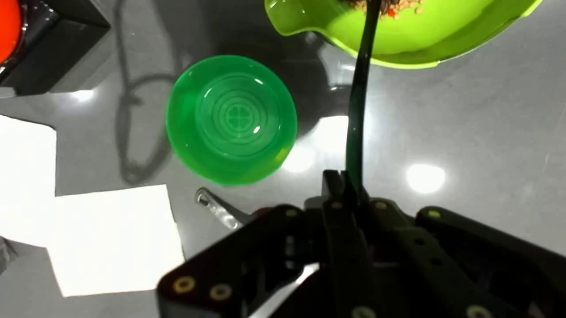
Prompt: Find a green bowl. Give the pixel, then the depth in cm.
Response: (185, 145), 31 cm

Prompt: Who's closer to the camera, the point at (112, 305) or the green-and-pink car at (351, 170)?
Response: The camera can't see the green-and-pink car from here.

